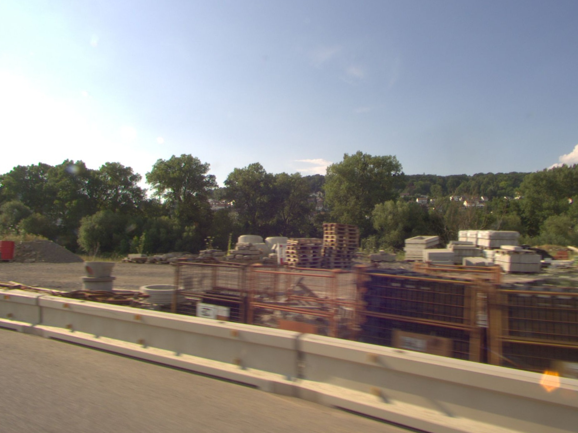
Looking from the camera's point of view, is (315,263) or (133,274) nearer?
(133,274)

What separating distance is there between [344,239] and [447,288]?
5813mm

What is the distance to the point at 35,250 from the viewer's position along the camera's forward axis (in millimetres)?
19317

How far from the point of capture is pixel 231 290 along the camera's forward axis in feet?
30.2

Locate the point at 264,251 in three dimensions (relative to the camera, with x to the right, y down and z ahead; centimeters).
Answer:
(-114, 156, 1694)

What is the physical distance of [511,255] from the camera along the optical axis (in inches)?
546

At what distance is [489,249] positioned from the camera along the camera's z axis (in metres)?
15.6

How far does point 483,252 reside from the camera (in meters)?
16.2

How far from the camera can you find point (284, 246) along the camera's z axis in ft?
50.0

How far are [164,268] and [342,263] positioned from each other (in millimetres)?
6828

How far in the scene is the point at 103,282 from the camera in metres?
7.45

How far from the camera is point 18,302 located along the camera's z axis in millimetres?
5222

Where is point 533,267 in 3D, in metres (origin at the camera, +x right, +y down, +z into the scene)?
(9.46, 1.90, 13.76)

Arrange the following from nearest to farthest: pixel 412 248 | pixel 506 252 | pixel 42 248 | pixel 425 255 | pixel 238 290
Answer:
pixel 238 290 → pixel 506 252 → pixel 425 255 → pixel 412 248 → pixel 42 248

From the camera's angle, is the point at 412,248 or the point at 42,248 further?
the point at 42,248

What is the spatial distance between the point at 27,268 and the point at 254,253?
833 cm

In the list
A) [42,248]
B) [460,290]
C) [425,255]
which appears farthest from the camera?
[42,248]

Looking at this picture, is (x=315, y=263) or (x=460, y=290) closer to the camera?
(x=460, y=290)

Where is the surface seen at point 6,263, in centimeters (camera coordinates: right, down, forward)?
(-1178, 190, 1543)

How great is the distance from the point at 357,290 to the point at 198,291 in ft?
13.4

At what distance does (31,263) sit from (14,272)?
3.38 metres

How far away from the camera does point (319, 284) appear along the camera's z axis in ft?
33.7

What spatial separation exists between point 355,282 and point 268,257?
24.2 feet
